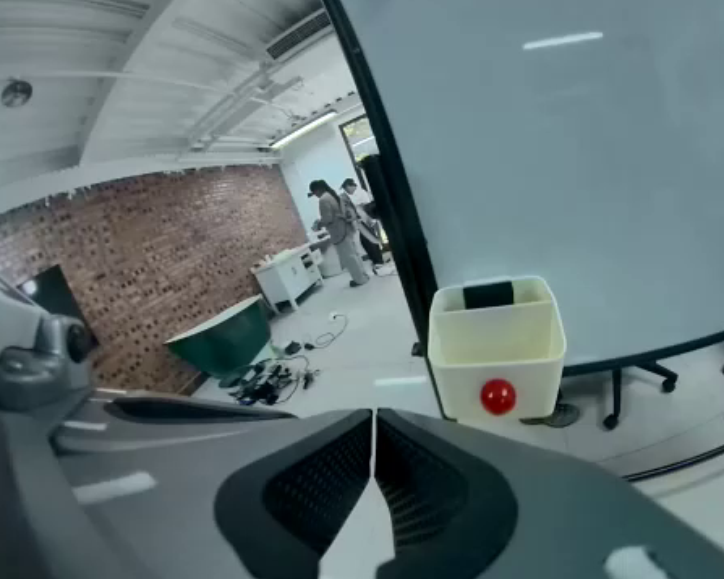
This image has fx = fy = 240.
Is pixel (434, 227) less than 0.1 m away from where the picture was taken? Write 1 for yes and 0 for no. -> 0
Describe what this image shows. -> A gripper's view of a bright room with a whiteboard holding a cream bin, a brick wall, a green tub-like object, and two people standing in the background.
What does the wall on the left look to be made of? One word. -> Brick
If you measured straight from pixel (434, 227) to the point at (486, 294) with a ruler, what would you get? Use m. -> 0.090
Which is nearer to us in this shot, the point at (486, 294) or pixel (198, 270)? -> point at (486, 294)
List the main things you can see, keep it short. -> Gripper, whiteboard, cream bin, people, white cabinet, cables
Of pixel (421, 86) and pixel (167, 258), which lies nearer to the camera? -> pixel (421, 86)
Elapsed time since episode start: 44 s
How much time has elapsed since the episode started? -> 44 s have elapsed since the episode started.
